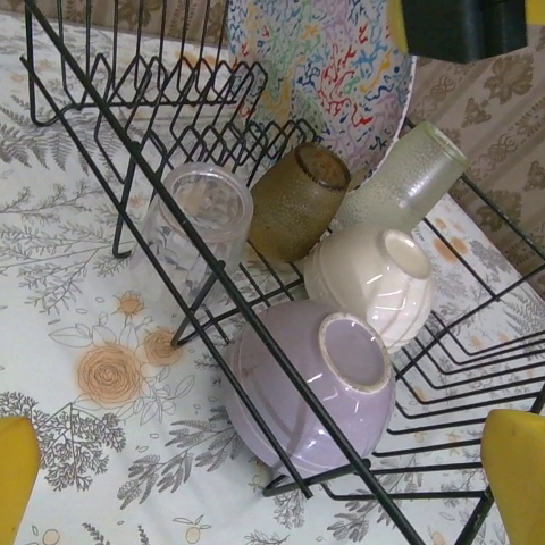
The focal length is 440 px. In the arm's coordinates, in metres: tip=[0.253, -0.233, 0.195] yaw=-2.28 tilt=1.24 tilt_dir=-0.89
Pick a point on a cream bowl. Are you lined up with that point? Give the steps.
Cream bowl: pixel (370, 284)
Spot straight below the gripper: below the image
Gap right in the image ~ 0.148 m
Gap up in the image ~ 0.177 m
Image right, in the arm's axes = (cos(yaw), sin(yaw)) = (cos(-2.28), sin(-2.28)) = (-0.651, -0.759)
Image up, in the arm's axes = (-sin(yaw), cos(yaw)) = (0.759, -0.651)
Move = gap right * image right + gap up * image up = 0.148 * (-0.651, -0.759) + 0.177 * (0.759, -0.651) = (0.038, -0.228) m
Target = tip + move = (0.253, -0.233) + (0.038, -0.228) = (0.291, -0.461) m
Distance to move = sqrt(0.038**2 + (-0.228)**2) = 0.231 m
Lined up (within 0.02 m)? 0.231 >= 0.02, so no
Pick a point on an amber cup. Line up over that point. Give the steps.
Amber cup: pixel (296, 202)
Spot straight below the gripper: below the image
Gap right in the image ~ 0.082 m
Gap up in the image ~ 0.223 m
Image right, in the arm's axes = (cos(yaw), sin(yaw)) = (cos(-2.28), sin(-2.28)) = (-0.651, -0.759)
Image up, in the arm's axes = (-sin(yaw), cos(yaw)) = (0.759, -0.651)
Move = gap right * image right + gap up * image up = 0.082 * (-0.651, -0.759) + 0.223 * (0.759, -0.651) = (0.116, -0.207) m
Target = tip + move = (0.253, -0.233) + (0.116, -0.207) = (0.369, -0.440) m
Distance to move = sqrt(0.116**2 + (-0.207)**2) = 0.237 m
Lined up before moving (within 0.02 m)? 0.237 >= 0.02, so no
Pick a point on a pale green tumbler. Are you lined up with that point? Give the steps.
Pale green tumbler: pixel (399, 187)
Spot straight below the gripper: below the image
Gap right in the image ~ 0.187 m
Gap up in the image ~ 0.287 m
Image right, in the arm's axes = (cos(yaw), sin(yaw)) = (cos(-2.28), sin(-2.28)) = (-0.651, -0.759)
Image up, in the arm's axes = (-sin(yaw), cos(yaw)) = (0.759, -0.651)
Move = gap right * image right + gap up * image up = 0.187 * (-0.651, -0.759) + 0.287 * (0.759, -0.651) = (0.096, -0.329) m
Target = tip + move = (0.253, -0.233) + (0.096, -0.329) = (0.349, -0.562) m
Distance to move = sqrt(0.096**2 + (-0.329)**2) = 0.343 m
Lined up (within 0.02 m)? 0.343 >= 0.02, so no
